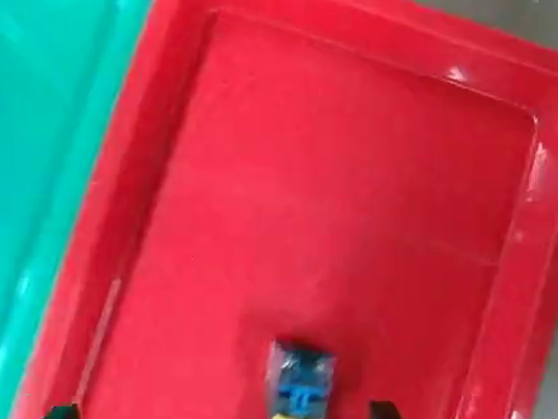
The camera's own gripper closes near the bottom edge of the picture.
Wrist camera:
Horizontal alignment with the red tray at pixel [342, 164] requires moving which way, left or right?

right

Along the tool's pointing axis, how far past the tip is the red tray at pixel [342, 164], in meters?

0.149

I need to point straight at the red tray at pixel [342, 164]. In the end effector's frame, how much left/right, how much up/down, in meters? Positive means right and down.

0.060, -0.081

